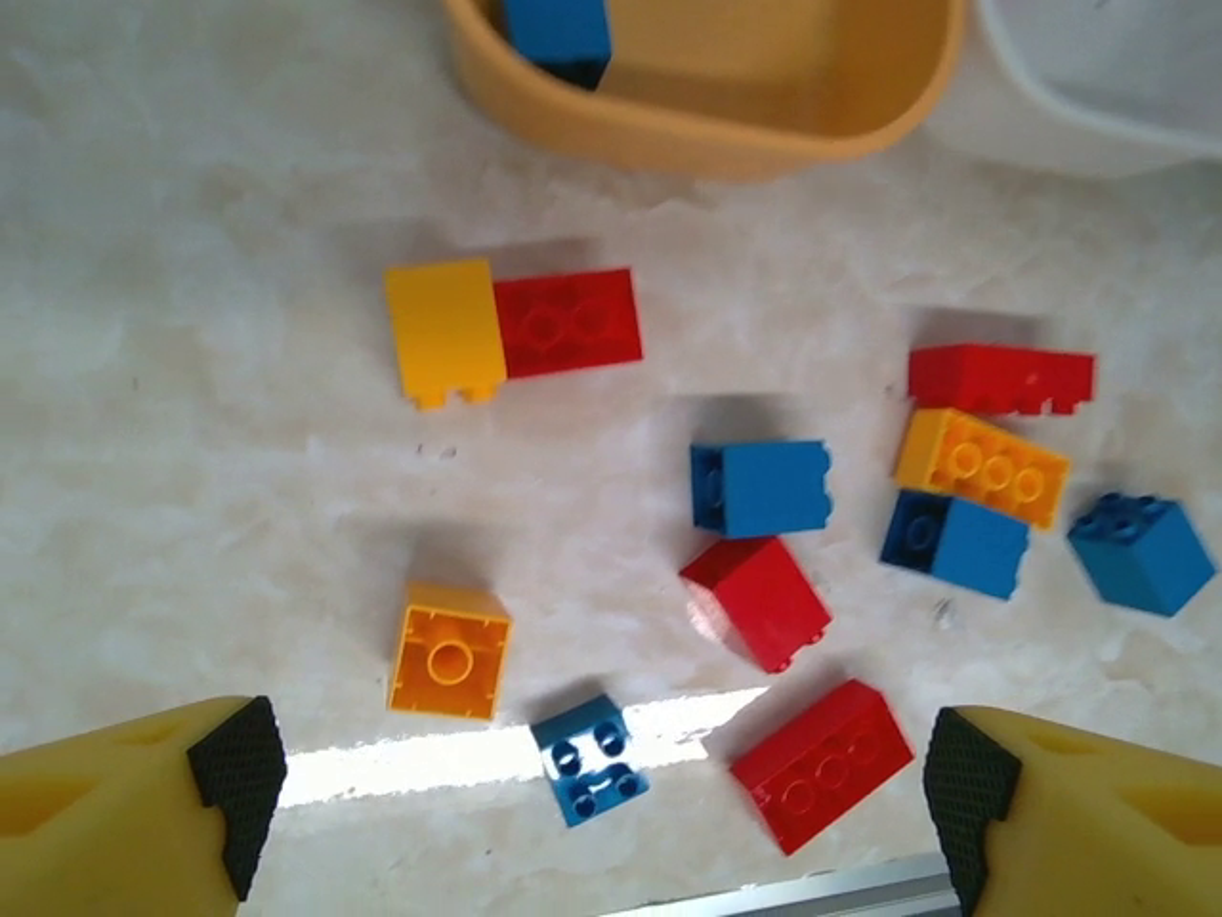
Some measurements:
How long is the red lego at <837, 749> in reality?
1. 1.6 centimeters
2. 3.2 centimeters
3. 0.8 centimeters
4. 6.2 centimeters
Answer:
4. 6.2 centimeters
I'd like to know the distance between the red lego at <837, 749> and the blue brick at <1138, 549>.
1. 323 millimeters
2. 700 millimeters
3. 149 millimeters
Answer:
3. 149 millimeters
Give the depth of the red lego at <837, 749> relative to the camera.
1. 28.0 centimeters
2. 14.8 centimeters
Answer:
1. 28.0 centimeters
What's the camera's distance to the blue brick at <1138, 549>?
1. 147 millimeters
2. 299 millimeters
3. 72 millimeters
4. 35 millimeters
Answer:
2. 299 millimeters
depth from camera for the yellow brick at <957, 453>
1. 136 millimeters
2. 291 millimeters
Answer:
2. 291 millimeters
